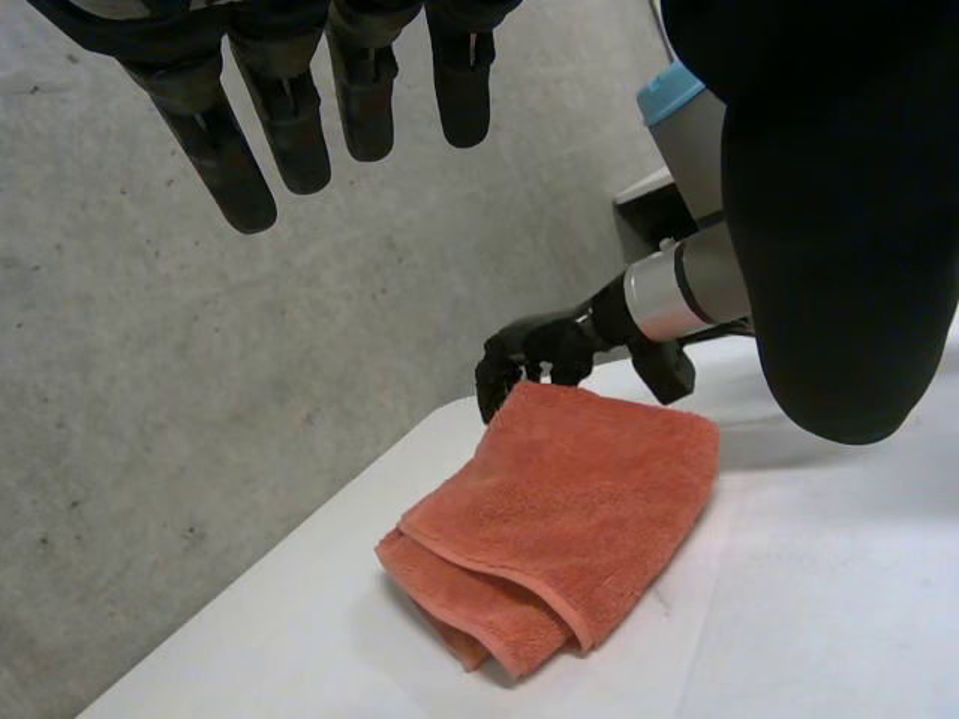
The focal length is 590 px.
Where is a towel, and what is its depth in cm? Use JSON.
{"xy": [534, 550], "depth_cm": 36.8}
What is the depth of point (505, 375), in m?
0.513
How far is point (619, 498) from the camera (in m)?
0.381
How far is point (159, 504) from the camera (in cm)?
62.6
